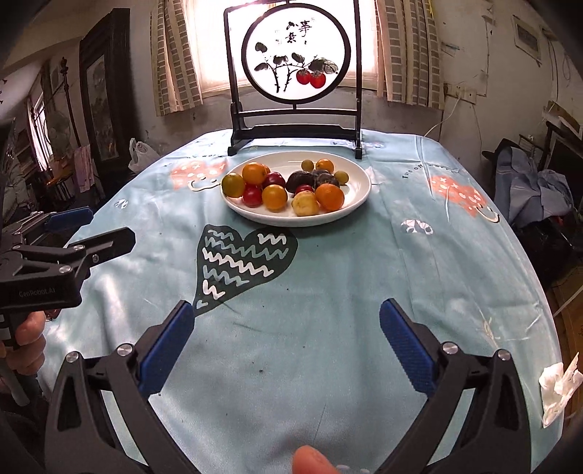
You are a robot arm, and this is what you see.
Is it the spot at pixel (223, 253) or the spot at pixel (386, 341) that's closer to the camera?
spot at pixel (386, 341)
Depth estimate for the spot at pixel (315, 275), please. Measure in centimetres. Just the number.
25.4
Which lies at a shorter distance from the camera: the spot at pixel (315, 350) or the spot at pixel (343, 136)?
spot at pixel (315, 350)
